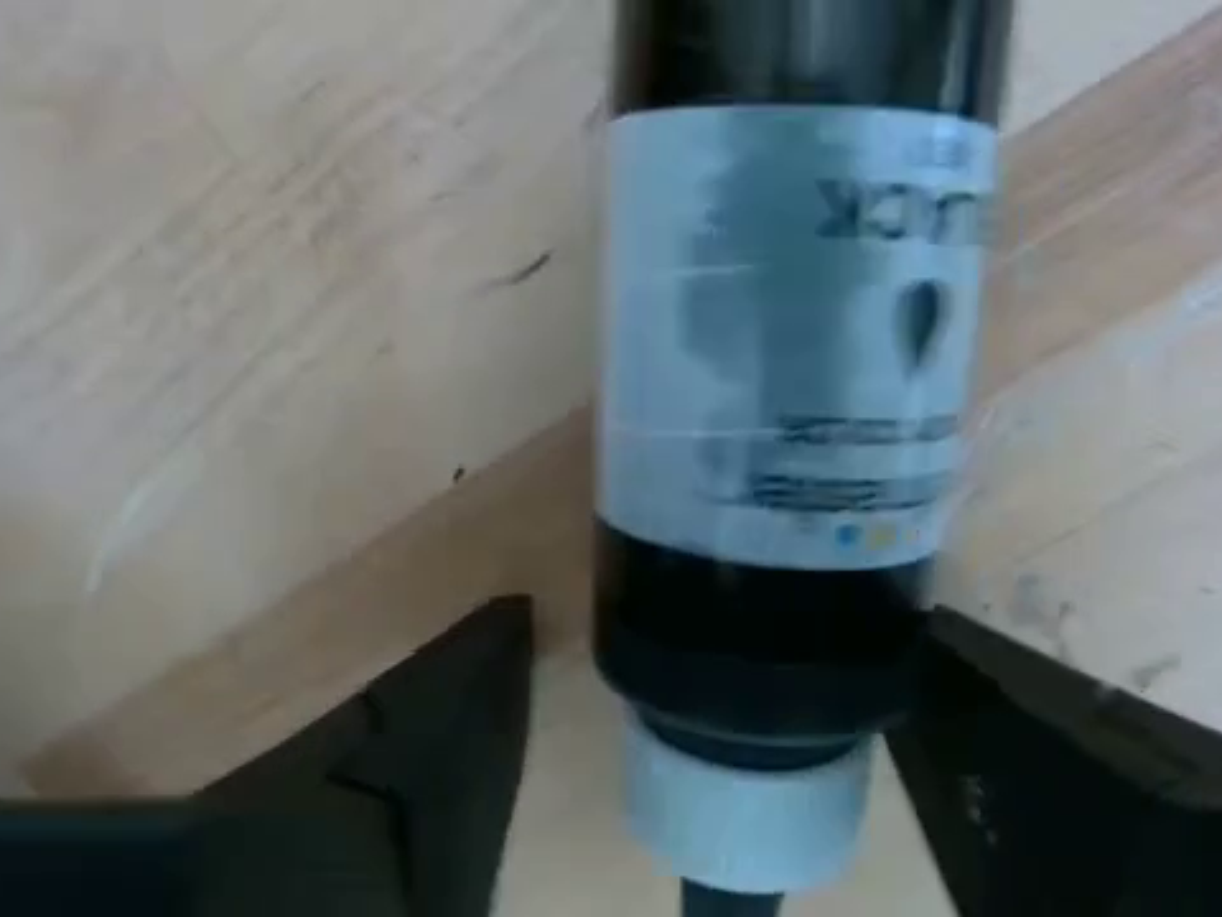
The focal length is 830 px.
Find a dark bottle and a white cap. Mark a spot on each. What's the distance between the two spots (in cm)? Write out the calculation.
Dark bottle: pixel (800, 205), depth: about 6.9 cm
White cap: pixel (749, 829), depth: about 8.3 cm
Difference across the image: about 5.8 cm
Depth difference = 8.3 - 6.9 = 1.4 cm
Distance = sqrt(difference across the image^2 + depth difference^2) = sqrt(5.8^2 + 1.4^2) = 6.0 cm
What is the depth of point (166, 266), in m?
0.098
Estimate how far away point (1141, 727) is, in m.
0.066
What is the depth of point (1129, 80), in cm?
9.6
